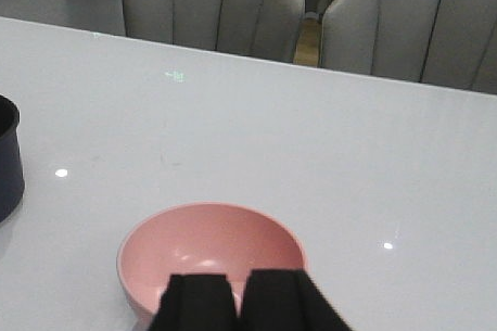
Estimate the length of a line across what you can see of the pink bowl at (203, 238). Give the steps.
Physical size ≈ 13.5 cm
Edges: (119, 270), (299, 242)
Apparent size = √((299 - 119)² + (270 - 242)²) = 182 px
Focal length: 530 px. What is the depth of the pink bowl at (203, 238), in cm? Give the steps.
Distance from the camera = focal length · physical size / apparent size = 530 · 13.5 / 182 = 39.3 cm
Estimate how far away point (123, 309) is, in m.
0.410
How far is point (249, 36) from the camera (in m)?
1.381
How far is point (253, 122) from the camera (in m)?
0.712
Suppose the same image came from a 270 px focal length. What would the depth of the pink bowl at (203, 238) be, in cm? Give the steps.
Distance from the camera = focal length · physical size / apparent size = 270 · 13.5 / 182 = 20.0 cm
